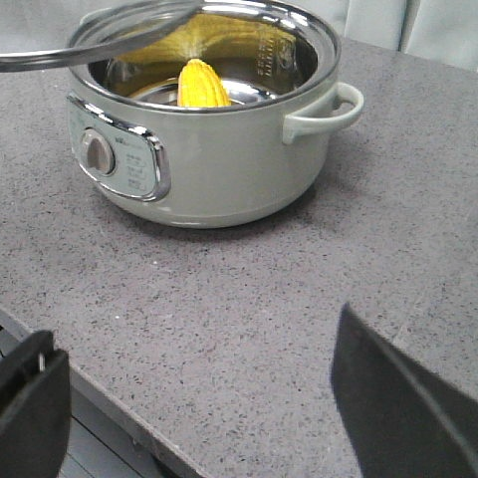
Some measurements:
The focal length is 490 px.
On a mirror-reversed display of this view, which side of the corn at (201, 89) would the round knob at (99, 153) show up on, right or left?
right
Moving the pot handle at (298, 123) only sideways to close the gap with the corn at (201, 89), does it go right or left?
left
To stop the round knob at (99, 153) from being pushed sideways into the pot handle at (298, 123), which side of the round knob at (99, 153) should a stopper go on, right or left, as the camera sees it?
right
